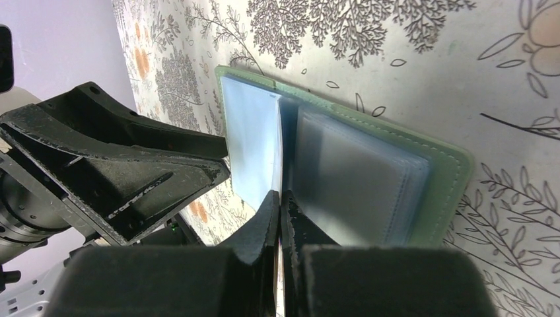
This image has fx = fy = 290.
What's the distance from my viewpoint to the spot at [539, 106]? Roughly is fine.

approx. 3 in

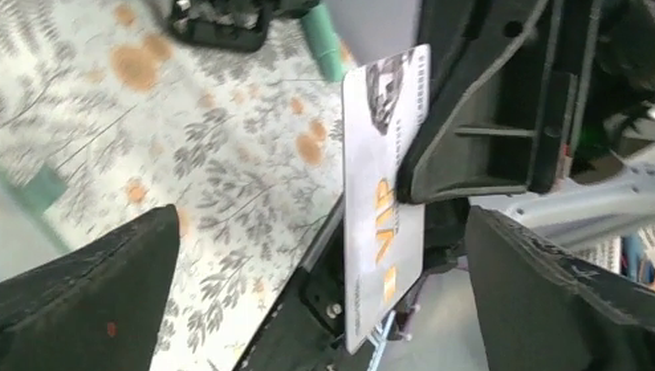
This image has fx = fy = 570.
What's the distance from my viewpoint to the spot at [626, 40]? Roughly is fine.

approx. 11 in

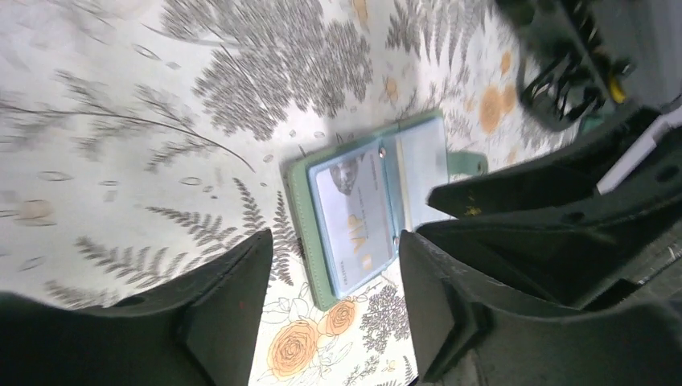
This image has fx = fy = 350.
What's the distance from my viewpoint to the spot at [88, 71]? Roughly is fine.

approx. 5 in

